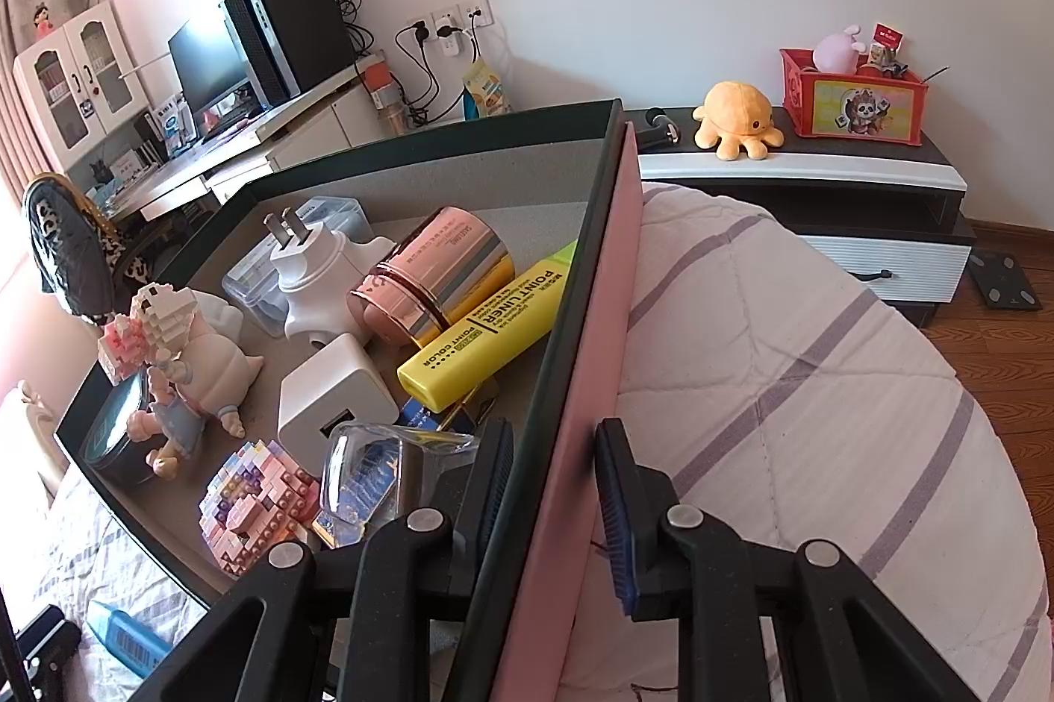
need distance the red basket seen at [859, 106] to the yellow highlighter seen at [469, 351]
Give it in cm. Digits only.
103.9
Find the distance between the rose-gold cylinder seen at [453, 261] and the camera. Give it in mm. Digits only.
161
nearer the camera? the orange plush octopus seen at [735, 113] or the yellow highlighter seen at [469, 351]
yellow highlighter
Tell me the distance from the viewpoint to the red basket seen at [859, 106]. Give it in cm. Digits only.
75.2
